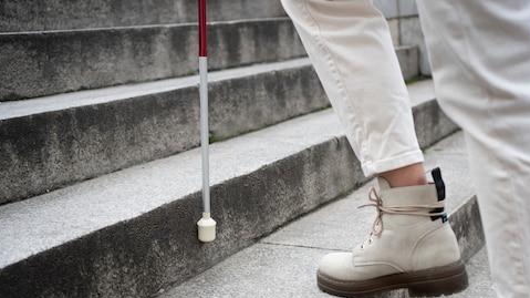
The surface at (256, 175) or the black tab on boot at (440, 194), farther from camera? the surface at (256, 175)
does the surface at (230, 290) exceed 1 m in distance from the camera yes
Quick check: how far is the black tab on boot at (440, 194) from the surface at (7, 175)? 0.77 m
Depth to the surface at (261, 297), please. 1.85 m
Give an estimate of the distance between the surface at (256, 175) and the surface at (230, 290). 0.33 m
